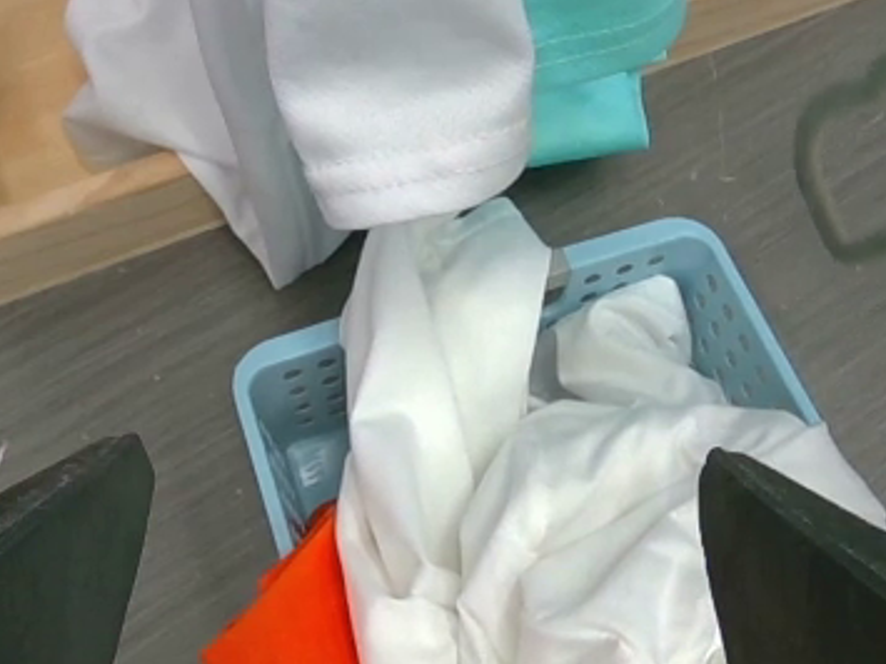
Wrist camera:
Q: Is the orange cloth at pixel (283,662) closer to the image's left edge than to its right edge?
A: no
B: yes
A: B
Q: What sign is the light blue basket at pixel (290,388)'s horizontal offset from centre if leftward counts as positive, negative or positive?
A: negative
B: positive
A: B
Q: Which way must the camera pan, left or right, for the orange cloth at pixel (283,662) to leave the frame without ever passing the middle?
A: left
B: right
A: B
